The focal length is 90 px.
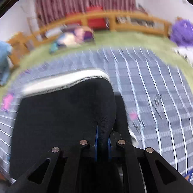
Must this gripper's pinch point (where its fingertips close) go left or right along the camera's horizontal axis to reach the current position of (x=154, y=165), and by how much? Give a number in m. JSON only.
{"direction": "right", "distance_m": 0.032}

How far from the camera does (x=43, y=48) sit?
0.78 meters

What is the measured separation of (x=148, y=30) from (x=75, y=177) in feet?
3.96

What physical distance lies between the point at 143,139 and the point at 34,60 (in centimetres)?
89.5

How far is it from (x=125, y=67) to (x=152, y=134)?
25.4 centimetres

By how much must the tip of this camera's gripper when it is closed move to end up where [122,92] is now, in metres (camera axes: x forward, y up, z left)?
(0.126, 0.054, -0.063)

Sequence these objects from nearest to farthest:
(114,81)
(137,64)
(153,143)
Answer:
(153,143) → (114,81) → (137,64)

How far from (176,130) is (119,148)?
19.6cm

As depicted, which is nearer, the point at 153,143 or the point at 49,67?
the point at 153,143

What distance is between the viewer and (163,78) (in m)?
0.26

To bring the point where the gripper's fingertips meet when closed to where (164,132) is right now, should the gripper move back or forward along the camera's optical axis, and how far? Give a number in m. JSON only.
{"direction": "forward", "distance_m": 0.030}

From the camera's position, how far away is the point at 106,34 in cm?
69.2

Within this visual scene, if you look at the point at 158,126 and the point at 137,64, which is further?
the point at 137,64

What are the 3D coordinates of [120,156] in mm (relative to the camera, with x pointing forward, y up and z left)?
(60, -48, -18)

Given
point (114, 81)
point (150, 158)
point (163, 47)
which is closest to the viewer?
point (150, 158)

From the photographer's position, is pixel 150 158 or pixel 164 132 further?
pixel 164 132

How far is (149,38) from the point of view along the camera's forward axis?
2.071ft

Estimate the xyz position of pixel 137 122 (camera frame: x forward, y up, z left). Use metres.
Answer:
(0.189, -0.058, -0.094)

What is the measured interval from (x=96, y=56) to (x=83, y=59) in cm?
6.3

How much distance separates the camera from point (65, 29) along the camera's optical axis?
1.40 metres

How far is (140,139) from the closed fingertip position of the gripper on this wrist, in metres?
0.10

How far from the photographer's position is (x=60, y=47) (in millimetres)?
582

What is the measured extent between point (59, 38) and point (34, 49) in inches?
22.60

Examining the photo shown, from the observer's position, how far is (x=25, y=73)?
1.537 ft

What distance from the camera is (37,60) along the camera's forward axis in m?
0.59

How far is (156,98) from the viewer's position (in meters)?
0.22

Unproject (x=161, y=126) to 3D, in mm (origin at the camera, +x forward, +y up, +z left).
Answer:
(169, -69, -152)
